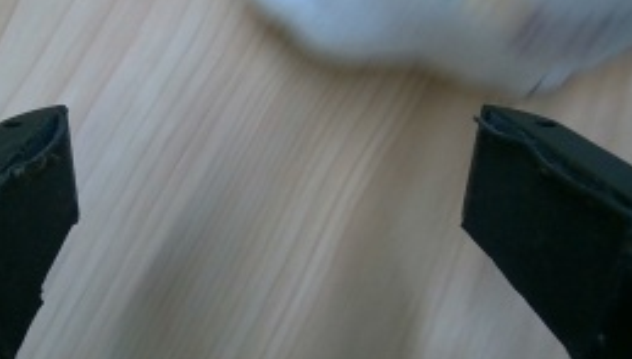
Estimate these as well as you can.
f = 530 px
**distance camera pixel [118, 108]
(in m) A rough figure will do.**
0.13 m from the camera.

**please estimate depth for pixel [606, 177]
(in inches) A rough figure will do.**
That's 3 in.

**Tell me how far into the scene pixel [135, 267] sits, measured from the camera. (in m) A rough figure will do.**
Pixel [135, 267] sits about 0.12 m away.

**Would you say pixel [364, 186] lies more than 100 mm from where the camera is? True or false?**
true

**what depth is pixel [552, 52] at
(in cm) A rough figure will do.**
About 14 cm from the camera.

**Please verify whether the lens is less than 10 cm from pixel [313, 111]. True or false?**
false

